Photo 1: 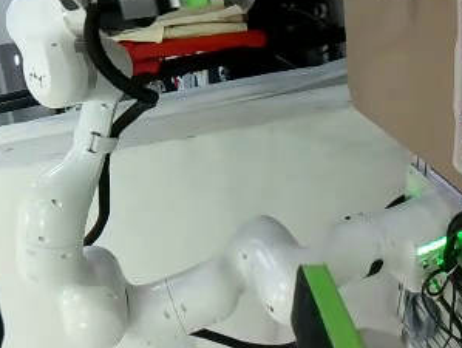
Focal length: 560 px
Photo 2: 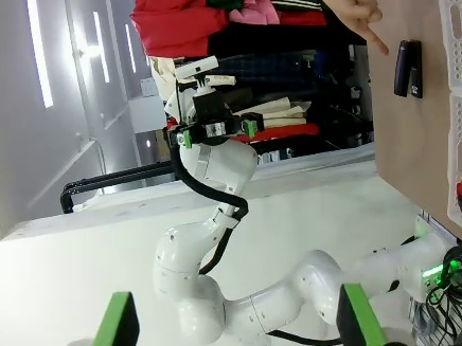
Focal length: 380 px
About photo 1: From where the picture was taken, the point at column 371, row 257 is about 97.8 cm away.
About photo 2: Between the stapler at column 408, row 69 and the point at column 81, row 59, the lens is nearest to the stapler at column 408, row 69.
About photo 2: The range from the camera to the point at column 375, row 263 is 91.9 cm.
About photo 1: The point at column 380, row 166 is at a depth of 227.5 cm.
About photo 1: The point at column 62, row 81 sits 65.5 cm from the camera.
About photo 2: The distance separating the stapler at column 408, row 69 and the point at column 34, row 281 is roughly 213.0 cm.
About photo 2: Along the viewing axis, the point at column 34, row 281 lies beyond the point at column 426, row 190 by 120.9 cm.
